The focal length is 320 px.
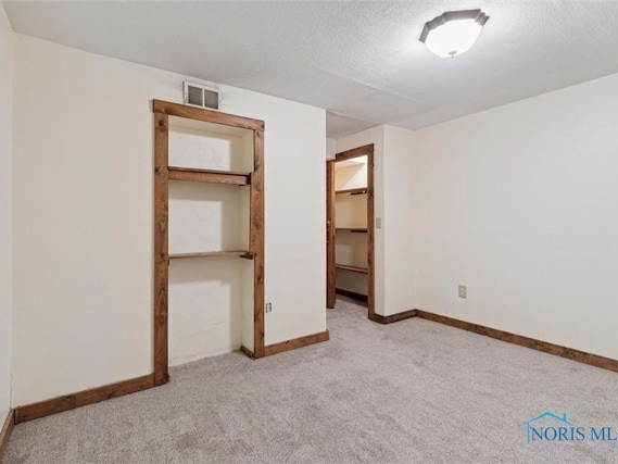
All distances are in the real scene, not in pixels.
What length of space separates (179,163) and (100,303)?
3.89ft

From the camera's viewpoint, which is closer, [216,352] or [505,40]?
[505,40]

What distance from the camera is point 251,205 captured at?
2.71 m

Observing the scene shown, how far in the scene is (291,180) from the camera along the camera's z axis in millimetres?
2980

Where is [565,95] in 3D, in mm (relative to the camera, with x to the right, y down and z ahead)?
(2190, -1173, 2891)

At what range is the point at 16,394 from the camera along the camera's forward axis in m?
1.81

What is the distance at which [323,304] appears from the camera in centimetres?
323

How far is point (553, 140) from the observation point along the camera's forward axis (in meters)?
2.97

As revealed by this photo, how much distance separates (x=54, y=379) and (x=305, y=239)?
209cm

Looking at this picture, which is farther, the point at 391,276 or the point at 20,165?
the point at 391,276

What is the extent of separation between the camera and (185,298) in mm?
2626

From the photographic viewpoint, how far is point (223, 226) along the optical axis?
285cm

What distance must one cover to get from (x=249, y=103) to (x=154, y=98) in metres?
0.76

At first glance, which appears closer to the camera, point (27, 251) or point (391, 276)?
point (27, 251)

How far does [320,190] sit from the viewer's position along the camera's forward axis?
3187 mm

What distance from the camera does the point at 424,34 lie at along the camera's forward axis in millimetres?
1930

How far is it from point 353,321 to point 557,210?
2.27 meters

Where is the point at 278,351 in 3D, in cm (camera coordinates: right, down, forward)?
(-28, 106, 288)

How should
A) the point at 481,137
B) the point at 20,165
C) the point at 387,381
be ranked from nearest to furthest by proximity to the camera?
the point at 20,165, the point at 387,381, the point at 481,137

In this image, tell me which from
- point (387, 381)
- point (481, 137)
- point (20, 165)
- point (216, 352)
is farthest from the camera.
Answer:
point (481, 137)

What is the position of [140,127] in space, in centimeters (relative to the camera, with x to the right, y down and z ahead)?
(-118, -72, 220)

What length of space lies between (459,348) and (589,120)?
220 centimetres

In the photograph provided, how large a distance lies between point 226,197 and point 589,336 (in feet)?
10.6
